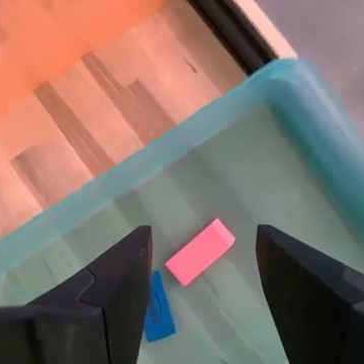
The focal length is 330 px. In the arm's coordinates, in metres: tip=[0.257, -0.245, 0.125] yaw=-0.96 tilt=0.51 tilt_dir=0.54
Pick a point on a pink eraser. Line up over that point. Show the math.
Pink eraser: at (199, 251)
Spot straight below the gripper: (185, 235)
Error right in the picture ≈ 0.009 m
Error up in the picture ≈ -0.011 m
Picture right, in the arm's axes = (cos(yaw), sin(yaw)) = (cos(-0.96), sin(-0.96)) = (0.574, -0.819)
Picture up, in the arm's axes = (-sin(yaw), cos(yaw)) = (0.819, 0.574)
Move = error right · picture right + error up · picture up = 0.009 · (0.574, -0.819) + (-0.011) · (0.819, 0.574) = (-0.004, -0.014) m
New position = tip + move = (0.257, -0.245) + (-0.004, -0.014) = (0.253, -0.259) m
Distance to move = √((-0.004)² + (-0.014)²) = 0.015 m
Lined up to begin with (within 0.02 m)? 0.015 < 0.02, so yes
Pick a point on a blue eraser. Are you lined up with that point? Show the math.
Blue eraser: at (159, 307)
Spot straight below the gripper: (185, 235)
Error right in the picture ≈ -0.019 m
Error up in the picture ≈ -0.048 m
Picture right, in the arm's axes = (cos(yaw), sin(yaw)) = (cos(-0.96), sin(-0.96)) = (0.574, -0.819)
Picture up, in the arm's axes = (-sin(yaw), cos(yaw)) = (0.819, 0.574)
Move = error right · picture right + error up · picture up = -0.019 · (0.574, -0.819) + (-0.048) · (0.819, 0.574) = (-0.050, -0.012) m
New position = tip + move = (0.257, -0.245) + (-0.050, -0.012) = (0.207, -0.257) m
Distance to move = √((-0.050)² + (-0.012)²) = 0.051 m
Lined up (within 0.02 m)? 0.051 ≥ 0.02, so no
